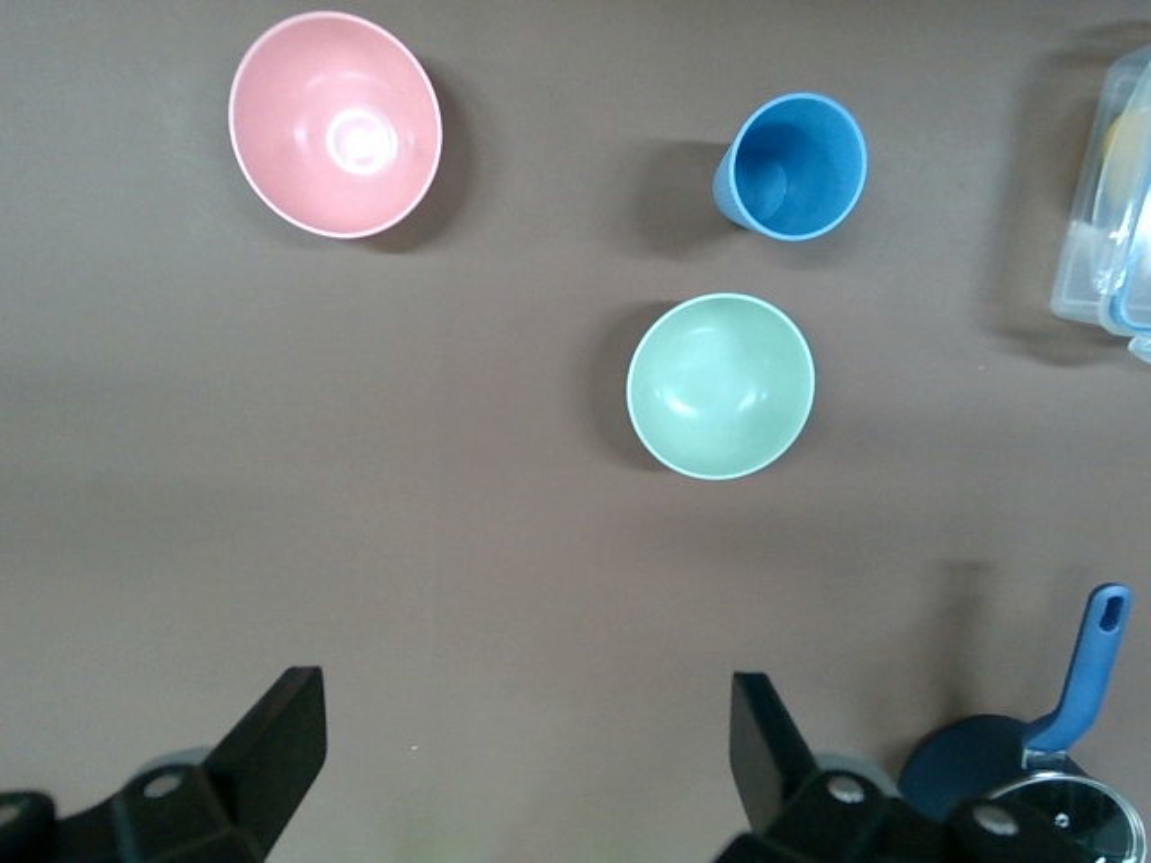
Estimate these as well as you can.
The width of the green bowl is 13.3 centimetres.
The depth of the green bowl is 54.3 centimetres.
